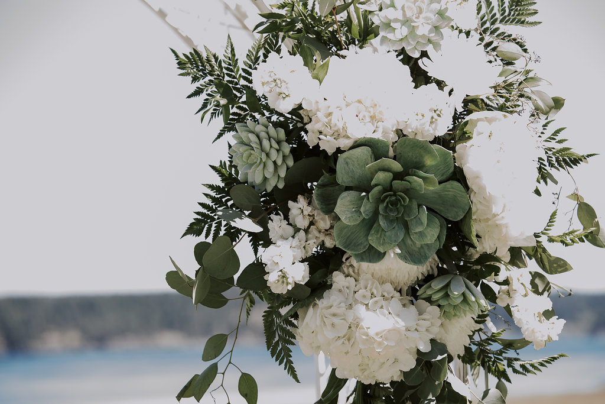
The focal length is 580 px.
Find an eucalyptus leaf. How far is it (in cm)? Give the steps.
Location: (238, 220)
Endpoints: (217, 210), (262, 230)
Size in the image = √((262 - 217)² + (230 - 210)²) = 49 px
Physical size ≈ 5.8 cm
Distance = focal length · physical size / size in the image = 580 · 5.8 / 49 = 68.7 cm
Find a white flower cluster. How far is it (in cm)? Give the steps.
Location: (502, 181)
Endpoints: (494, 112), (509, 257)
Size in the image = √((509 - 494)² + (257 - 112)²) = 146 px
Physical size ≈ 15.5 cm
Distance = focal length · physical size / size in the image = 580 · 15.5 / 146 = 61.6 cm
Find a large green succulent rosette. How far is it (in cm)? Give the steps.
Location: (392, 199)
Endpoints: (317, 203), (467, 194)
Size in the image = √((467 - 317)² + (203 - 194)²) = 150 px
Physical size ≈ 16.1 cm
Distance = focal length · physical size / size in the image = 580 · 16.1 / 150 = 62.3 cm
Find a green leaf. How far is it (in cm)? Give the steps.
Location: (445, 200)
Endpoints: (406, 193), (470, 204)
Size in the image = √((470 - 406)² + (204 - 193)²) = 65 px
Physical size ≈ 6.9 cm
Distance = focal length · physical size / size in the image = 580 · 6.9 / 65 = 61.6 cm
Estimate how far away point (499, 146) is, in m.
0.611
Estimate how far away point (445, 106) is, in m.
0.633
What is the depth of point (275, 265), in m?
0.625
